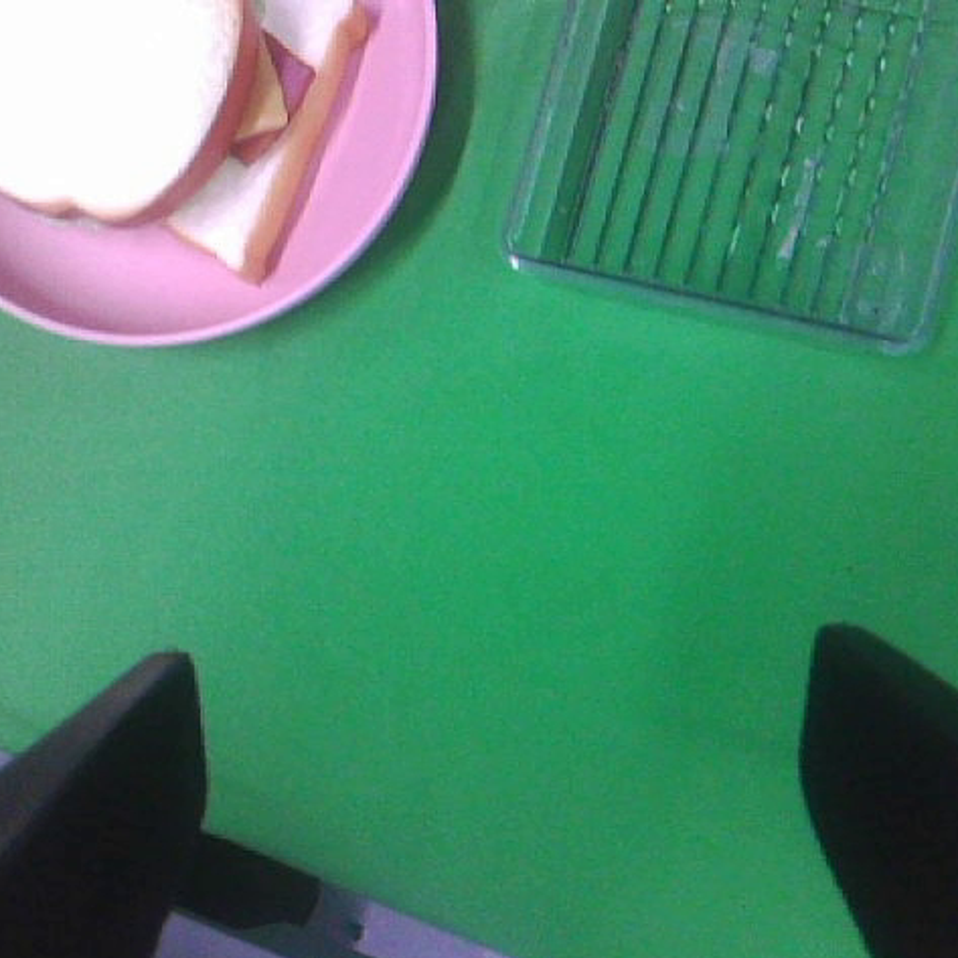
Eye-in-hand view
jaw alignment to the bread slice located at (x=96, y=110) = 12.5 cm to the left, 5.7 cm up
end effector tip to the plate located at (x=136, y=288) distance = 30.2 cm
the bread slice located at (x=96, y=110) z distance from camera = 34.1 cm
